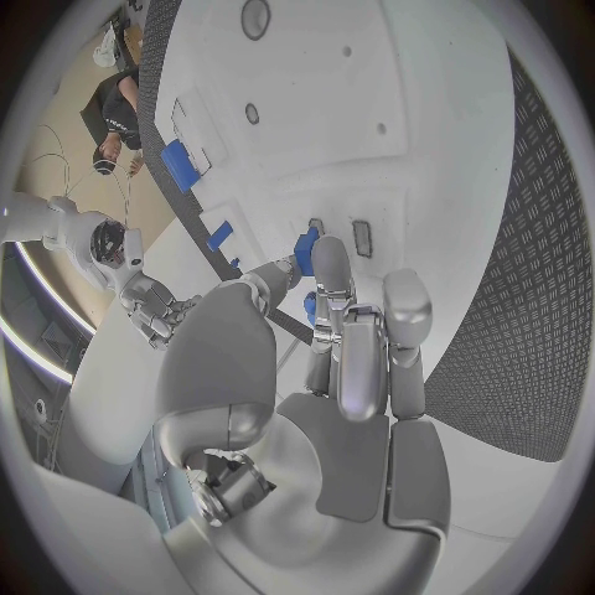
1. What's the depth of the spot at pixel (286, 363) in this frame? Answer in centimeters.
About 126 cm
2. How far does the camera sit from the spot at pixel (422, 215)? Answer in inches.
About 3 in
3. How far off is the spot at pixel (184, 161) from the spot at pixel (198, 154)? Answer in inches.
About 3 in
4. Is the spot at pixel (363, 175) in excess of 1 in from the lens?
Yep
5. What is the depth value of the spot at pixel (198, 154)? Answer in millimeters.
About 128 mm
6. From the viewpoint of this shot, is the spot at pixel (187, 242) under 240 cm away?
Yep
